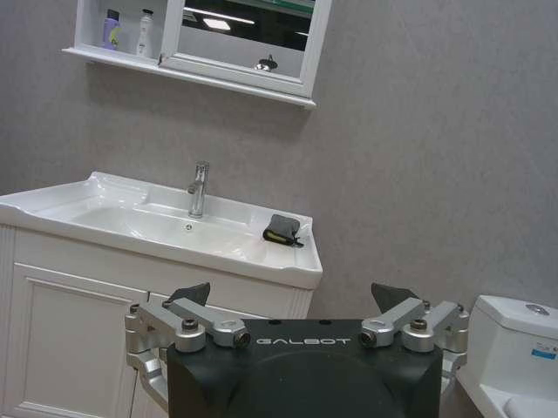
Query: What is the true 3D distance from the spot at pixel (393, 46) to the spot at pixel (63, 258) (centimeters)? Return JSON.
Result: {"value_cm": 109.8}
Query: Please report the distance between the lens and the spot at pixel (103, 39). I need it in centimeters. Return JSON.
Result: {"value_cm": 105.3}
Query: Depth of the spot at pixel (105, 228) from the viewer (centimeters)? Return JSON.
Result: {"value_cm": 99.6}
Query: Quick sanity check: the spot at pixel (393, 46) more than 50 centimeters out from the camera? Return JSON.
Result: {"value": true}
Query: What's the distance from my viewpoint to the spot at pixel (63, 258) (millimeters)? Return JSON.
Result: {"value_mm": 769}
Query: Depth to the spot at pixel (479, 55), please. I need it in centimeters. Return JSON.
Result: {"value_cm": 104.7}
